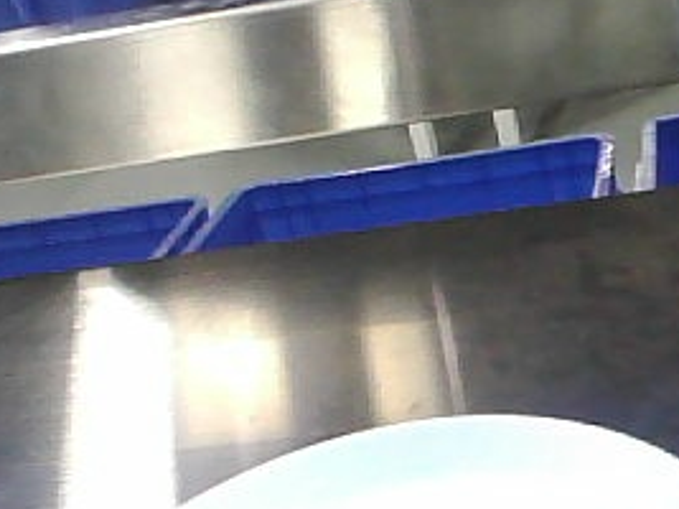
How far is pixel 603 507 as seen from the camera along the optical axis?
32.6cm

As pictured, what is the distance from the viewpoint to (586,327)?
1.435 ft

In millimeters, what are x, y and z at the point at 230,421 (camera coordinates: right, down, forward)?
(-37, 58, 442)

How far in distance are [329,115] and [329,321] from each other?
10.3 centimetres

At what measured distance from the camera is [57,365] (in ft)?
1.707

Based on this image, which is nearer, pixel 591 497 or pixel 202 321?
pixel 591 497

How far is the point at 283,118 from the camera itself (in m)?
0.556

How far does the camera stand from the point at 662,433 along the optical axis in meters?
0.365

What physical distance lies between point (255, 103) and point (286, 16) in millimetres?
39

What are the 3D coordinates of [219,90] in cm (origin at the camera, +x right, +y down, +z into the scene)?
(-5.1, -7.1, 55.9)

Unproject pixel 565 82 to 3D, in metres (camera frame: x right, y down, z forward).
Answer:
(0.095, -0.072, 0.525)

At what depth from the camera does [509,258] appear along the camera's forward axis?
19.73 inches

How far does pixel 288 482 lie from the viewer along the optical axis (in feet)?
1.178

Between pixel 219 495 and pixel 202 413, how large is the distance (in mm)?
100

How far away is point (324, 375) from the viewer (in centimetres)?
45.4

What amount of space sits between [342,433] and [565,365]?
78 mm

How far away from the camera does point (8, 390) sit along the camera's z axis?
20.08 inches

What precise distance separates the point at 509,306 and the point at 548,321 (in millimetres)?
23
